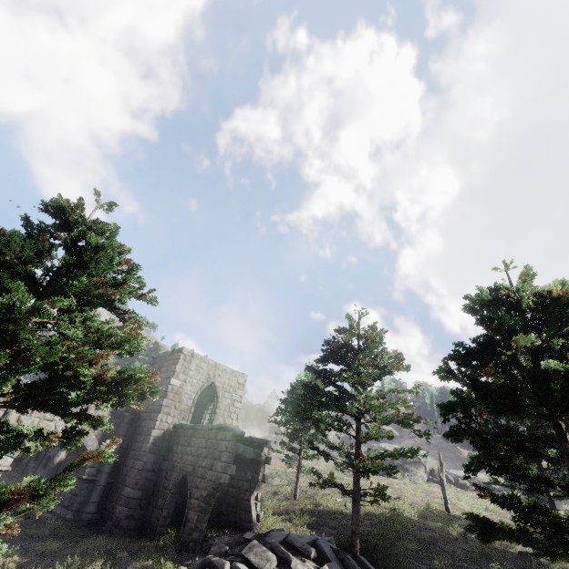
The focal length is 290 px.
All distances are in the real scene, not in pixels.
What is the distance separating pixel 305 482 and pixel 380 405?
60.1 ft

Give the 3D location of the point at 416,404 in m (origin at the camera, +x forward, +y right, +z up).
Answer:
(74.92, 33.69, -30.87)

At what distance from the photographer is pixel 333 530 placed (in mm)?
15978

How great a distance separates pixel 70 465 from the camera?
18.0ft

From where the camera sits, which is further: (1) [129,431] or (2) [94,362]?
(1) [129,431]

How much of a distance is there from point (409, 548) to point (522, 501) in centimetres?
1184

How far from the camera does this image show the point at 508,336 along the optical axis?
7410 mm

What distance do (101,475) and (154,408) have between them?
163 inches

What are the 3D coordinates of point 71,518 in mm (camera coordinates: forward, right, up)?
(14907, -10912, -12004)

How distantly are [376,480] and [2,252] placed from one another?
37.6m

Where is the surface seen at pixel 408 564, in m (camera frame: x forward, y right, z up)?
(11.73, 4.98, -11.26)

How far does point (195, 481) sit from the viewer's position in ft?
46.4

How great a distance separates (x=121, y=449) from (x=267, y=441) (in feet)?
29.6

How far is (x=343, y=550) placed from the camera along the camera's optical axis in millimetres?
12389

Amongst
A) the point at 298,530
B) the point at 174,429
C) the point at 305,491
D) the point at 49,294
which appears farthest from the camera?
the point at 305,491

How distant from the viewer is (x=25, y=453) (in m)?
6.27

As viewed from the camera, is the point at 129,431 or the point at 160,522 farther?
the point at 129,431

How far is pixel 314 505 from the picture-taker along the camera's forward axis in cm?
1952

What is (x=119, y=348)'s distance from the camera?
575cm

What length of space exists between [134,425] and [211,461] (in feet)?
24.8

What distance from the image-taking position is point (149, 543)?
1356 centimetres

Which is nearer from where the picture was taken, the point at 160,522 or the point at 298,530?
the point at 160,522

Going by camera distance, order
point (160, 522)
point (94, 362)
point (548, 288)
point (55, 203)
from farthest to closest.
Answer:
1. point (160, 522)
2. point (548, 288)
3. point (55, 203)
4. point (94, 362)
